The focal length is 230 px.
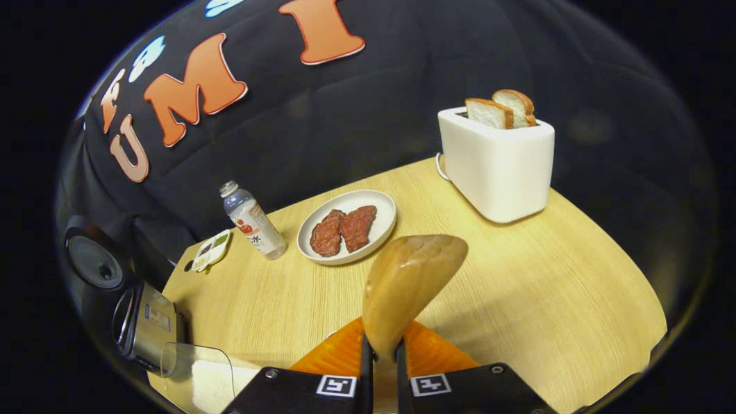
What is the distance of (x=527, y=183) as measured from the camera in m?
0.237

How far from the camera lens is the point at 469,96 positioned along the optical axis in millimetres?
502

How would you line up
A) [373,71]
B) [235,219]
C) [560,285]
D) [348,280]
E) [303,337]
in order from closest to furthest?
[560,285], [303,337], [348,280], [235,219], [373,71]

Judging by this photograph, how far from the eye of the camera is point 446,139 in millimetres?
365

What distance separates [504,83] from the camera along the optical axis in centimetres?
46.3

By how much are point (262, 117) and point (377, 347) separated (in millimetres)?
612

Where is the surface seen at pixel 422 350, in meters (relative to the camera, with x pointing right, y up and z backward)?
(0.027, -0.082, -0.089)

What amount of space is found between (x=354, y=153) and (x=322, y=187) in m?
0.148

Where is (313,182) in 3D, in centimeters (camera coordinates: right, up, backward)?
(-16.0, 8.3, -63.5)

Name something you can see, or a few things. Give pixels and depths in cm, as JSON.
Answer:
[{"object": "wooden spoon", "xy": [407, 278], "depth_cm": 7.7}]

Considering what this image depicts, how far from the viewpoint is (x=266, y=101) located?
1.564ft

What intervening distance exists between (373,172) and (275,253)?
1.209ft

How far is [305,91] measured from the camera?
479mm

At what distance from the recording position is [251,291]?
35.9 cm

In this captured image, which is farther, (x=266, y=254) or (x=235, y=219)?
(x=266, y=254)

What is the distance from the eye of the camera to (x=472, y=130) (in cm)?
25.1

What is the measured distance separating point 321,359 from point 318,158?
0.576 meters
